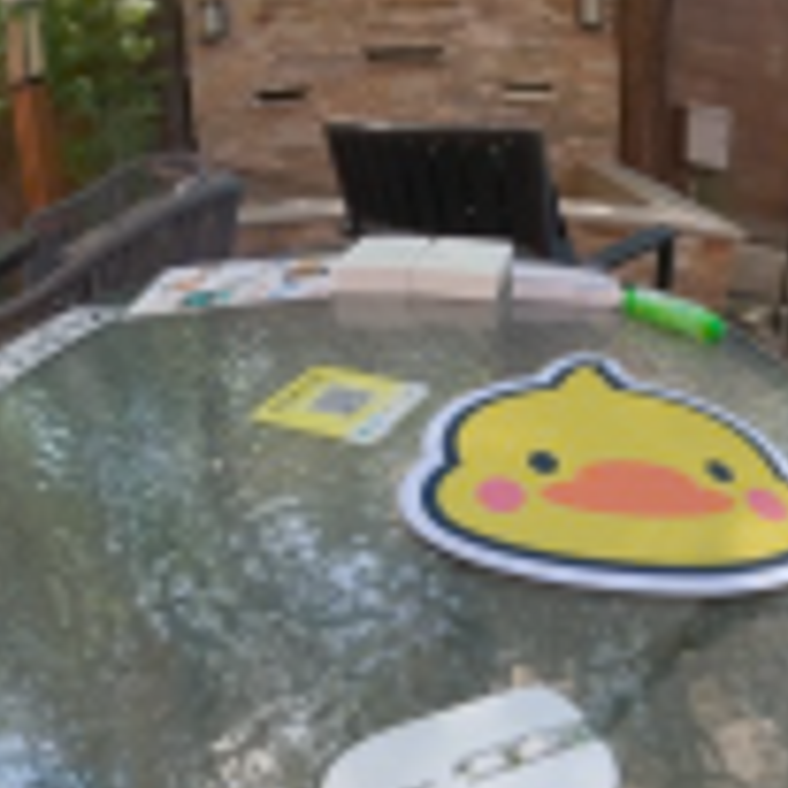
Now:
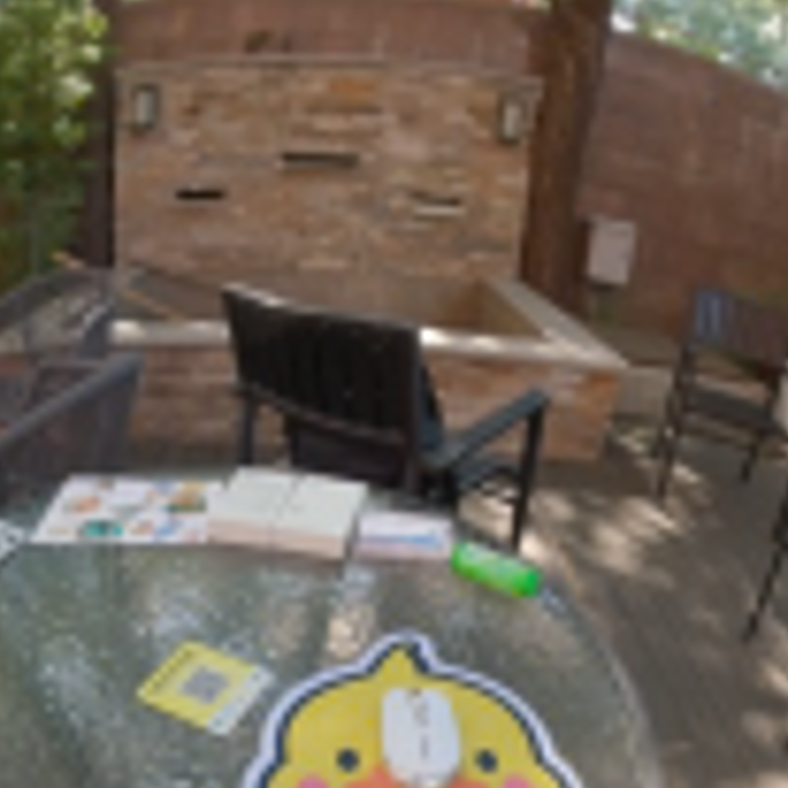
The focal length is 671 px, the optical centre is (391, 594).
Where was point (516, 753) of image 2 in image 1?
[752, 468]
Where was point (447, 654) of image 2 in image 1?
[642, 374]
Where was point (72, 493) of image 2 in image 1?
[172, 278]
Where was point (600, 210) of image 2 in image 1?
[693, 96]
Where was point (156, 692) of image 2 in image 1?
[280, 411]
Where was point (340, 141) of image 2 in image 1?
[420, 34]
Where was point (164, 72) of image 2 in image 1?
out of view
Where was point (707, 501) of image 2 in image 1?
out of view
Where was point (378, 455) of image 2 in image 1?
hidden
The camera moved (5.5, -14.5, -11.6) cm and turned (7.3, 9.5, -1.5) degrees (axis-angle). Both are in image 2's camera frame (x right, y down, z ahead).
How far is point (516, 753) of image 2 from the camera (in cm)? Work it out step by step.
Same point in image 1: (752, 468)
Lens distortion: too large to triangulate
Estimated depth: about 50.1 cm
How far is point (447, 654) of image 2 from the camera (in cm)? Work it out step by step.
Same point in image 1: (642, 374)
Lens distortion: too large to triangulate
Estimated depth: about 59.0 cm
